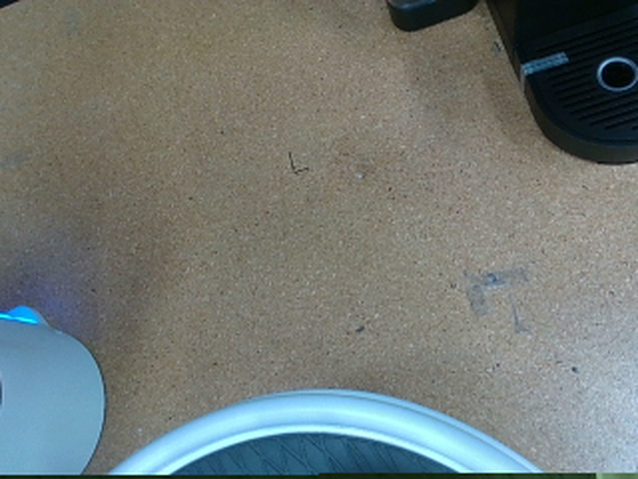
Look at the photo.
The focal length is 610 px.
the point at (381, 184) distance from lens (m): 0.492
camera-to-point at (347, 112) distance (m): 0.522
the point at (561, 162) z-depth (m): 0.461
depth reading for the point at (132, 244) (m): 0.534
